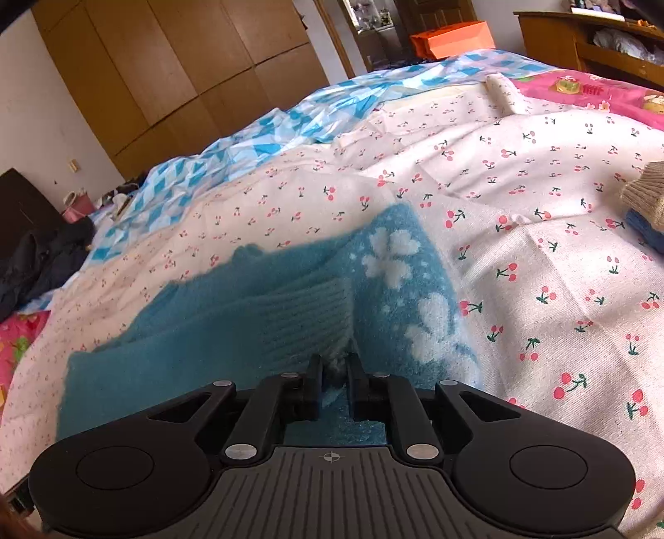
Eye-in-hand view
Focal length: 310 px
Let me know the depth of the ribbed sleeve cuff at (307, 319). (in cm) approx. 19.1cm
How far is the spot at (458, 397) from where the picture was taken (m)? approx. 0.076m
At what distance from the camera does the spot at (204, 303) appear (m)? approx. 0.271m
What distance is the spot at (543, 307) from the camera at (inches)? approx. 5.7in
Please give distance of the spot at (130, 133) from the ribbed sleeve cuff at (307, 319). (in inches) approx. 92.5in
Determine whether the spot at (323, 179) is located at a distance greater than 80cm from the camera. nope
